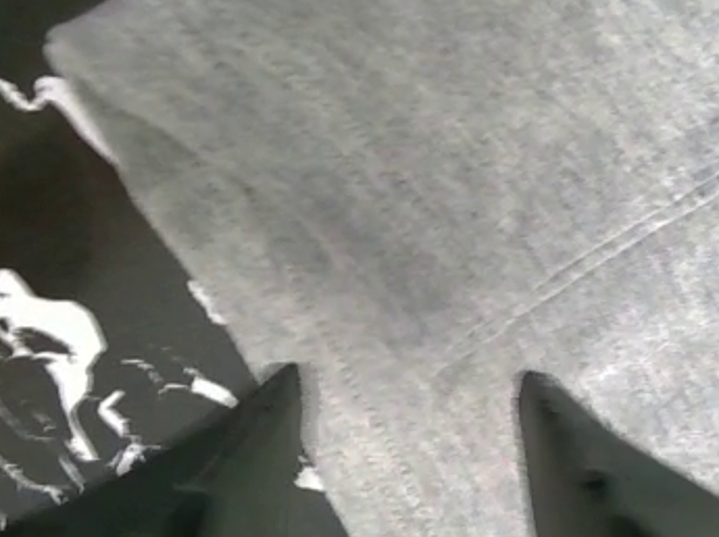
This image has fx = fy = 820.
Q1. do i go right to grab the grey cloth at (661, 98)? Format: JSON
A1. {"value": true}

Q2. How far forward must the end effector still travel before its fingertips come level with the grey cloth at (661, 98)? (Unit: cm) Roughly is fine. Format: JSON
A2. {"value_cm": 4}

